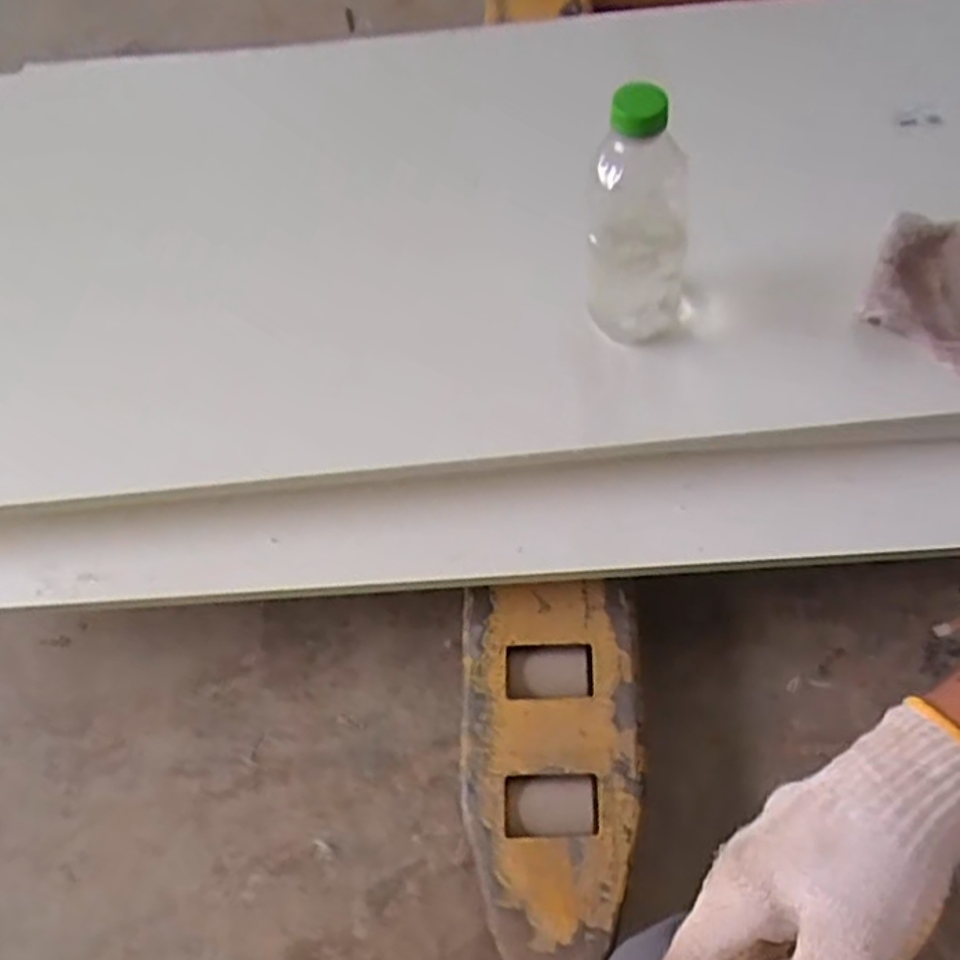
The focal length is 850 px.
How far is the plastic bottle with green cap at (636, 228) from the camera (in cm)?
68.8
